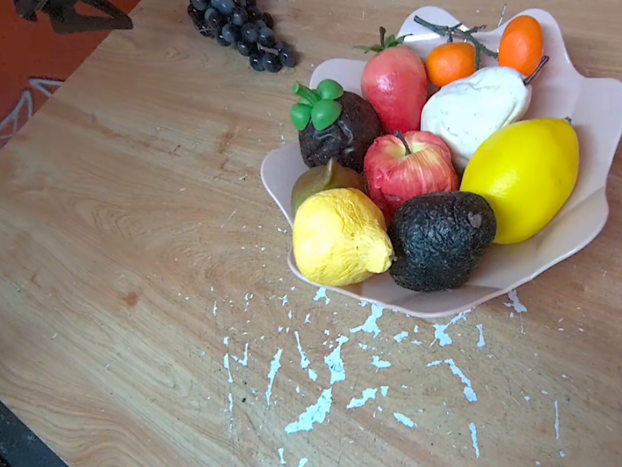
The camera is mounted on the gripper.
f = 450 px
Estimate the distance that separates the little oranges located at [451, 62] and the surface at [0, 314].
around 18.6 inches
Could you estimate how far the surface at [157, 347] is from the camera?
around 16.0 inches
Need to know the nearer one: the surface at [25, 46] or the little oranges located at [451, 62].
the little oranges located at [451, 62]
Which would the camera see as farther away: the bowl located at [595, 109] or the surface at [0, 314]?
the surface at [0, 314]
